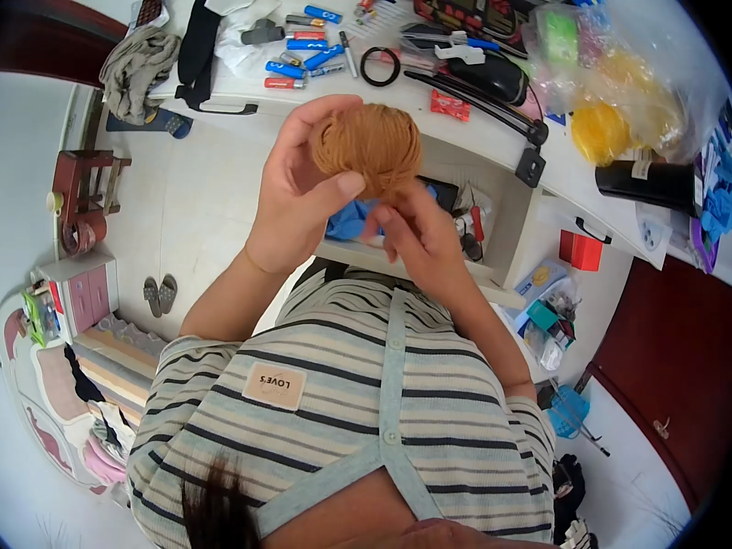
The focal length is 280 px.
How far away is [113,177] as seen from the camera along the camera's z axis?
0.98 m

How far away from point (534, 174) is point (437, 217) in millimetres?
195

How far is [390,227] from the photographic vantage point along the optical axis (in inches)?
8.87

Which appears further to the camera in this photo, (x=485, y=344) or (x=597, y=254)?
(x=597, y=254)

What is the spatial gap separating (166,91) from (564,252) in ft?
5.94

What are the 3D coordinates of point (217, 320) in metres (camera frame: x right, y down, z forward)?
(-0.152, 0.049, 0.259)

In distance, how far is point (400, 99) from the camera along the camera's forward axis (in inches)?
10.94

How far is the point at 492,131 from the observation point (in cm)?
28.9

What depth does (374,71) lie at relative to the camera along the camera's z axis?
0.843 ft

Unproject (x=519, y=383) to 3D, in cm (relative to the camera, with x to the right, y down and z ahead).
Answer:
(20.8, 14.4, 31.3)

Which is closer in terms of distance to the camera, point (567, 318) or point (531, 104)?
point (531, 104)

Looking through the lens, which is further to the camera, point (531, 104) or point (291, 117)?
point (531, 104)

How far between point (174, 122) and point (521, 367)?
1611mm

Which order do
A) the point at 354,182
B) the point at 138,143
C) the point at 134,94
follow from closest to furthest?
the point at 354,182 → the point at 134,94 → the point at 138,143

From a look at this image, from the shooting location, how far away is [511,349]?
30.6 cm

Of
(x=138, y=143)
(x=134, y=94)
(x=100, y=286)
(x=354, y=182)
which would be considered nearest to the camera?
(x=354, y=182)

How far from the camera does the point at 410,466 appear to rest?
0.505 ft

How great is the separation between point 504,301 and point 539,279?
4.004 feet

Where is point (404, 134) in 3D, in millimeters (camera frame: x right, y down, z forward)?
(22, -76, 139)

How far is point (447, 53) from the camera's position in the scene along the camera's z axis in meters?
0.23

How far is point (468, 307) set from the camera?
0.845ft

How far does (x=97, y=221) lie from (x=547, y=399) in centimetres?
325.2

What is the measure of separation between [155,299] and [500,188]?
1777mm
